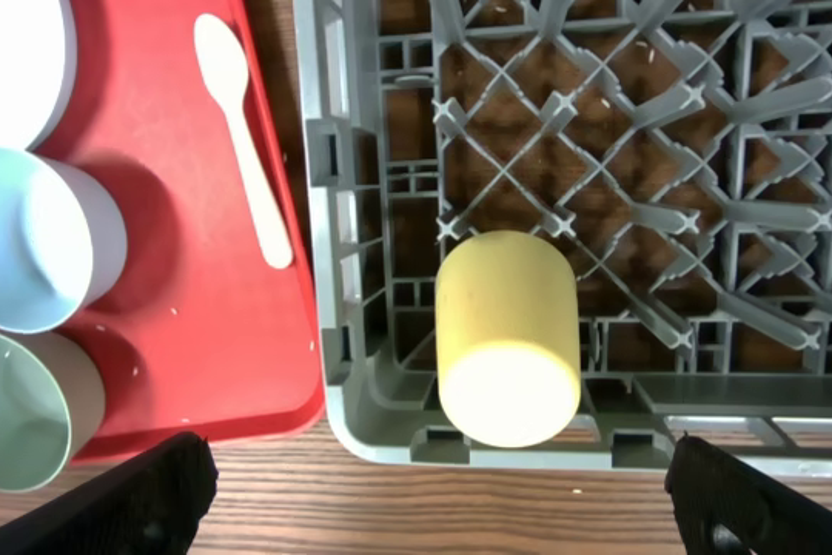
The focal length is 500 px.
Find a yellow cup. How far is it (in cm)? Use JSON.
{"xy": [506, 284], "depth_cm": 20.5}
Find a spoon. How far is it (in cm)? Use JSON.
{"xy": [221, 54], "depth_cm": 30.7}
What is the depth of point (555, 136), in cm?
29.4
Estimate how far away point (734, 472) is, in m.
0.076
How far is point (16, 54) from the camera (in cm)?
32.9
